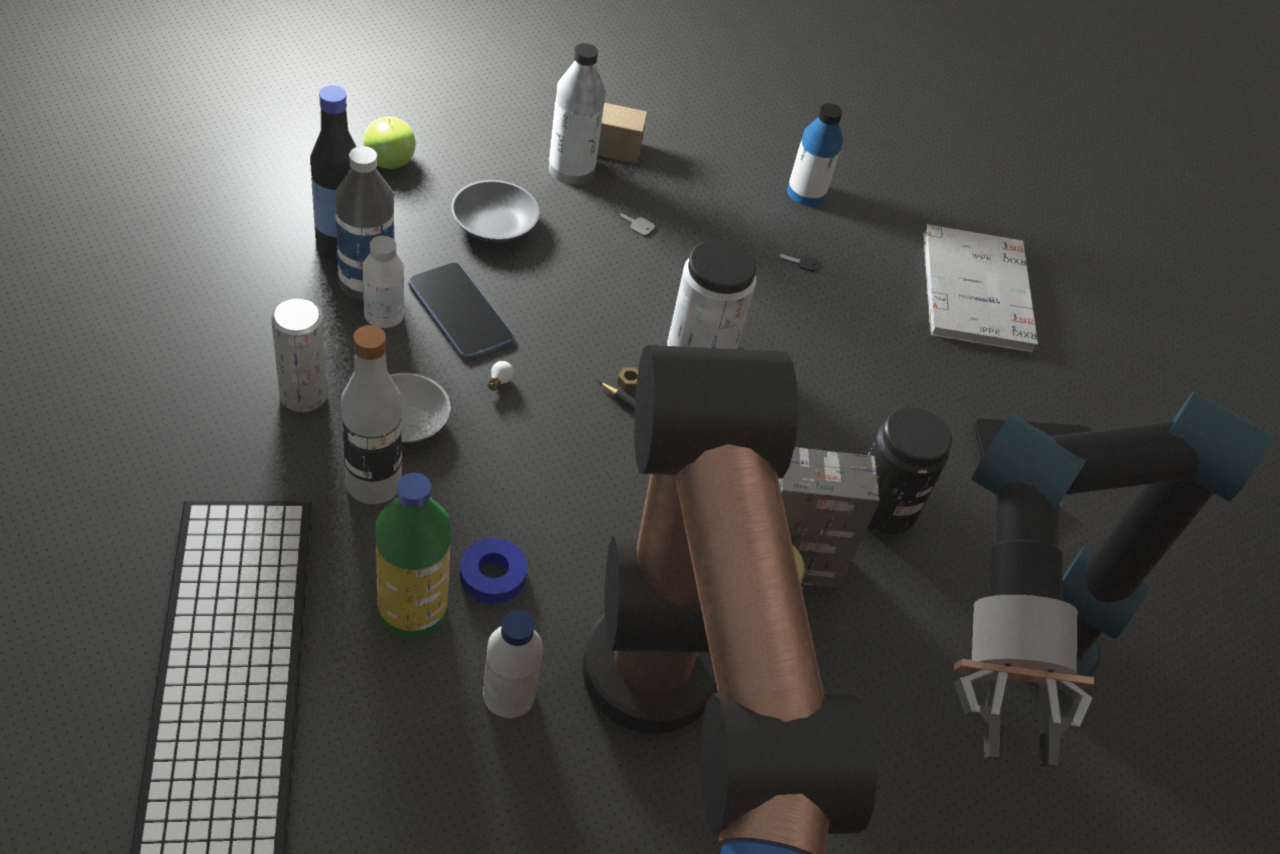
How far do you reckon the bowl at pixel (x=495, y=210) is from the bulb at pixel (x=500, y=374)? Roughly is fine. Say it as you would aloud.
thirty centimetres
What's the camera's distance to the bulb at pixel (x=500, y=374)? Roughly is fine. Say it as you would aloud.
one hundred fifty-three centimetres
What is the distance between the camera and the bowl at pixel (x=495, y=210)? Roughly is fine. Say it as you would aloud.
one hundred seventy-three centimetres
How much distance separates the camera from the key at pixel (x=639, y=225)? Roughly is fine. Say it as you would aloud.
one hundred seventy-five centimetres
How far does pixel (x=185, y=706) lie from the point of view of this shot? Roughly is fine. Say it as you would aloud.
one hundred twenty-two centimetres
What's the distance from my viewpoint to the bottle at pixel (x=329, y=166)? Roughly is fine. Say it as you would aloud.
one hundred fifty-three centimetres
What's the camera depth reading for pixel (x=883, y=383)? Roughly is fine. Say it as you would aloud.
one hundred sixty-four centimetres
How far back from the lens is pixel (x=703, y=746)? Roughly is fine. Say it as you would aloud.
one hundred six centimetres
